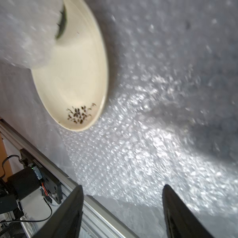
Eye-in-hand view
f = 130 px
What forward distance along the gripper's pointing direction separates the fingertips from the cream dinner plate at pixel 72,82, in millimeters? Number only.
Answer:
122
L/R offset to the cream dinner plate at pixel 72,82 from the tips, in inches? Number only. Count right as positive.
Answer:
-2.8
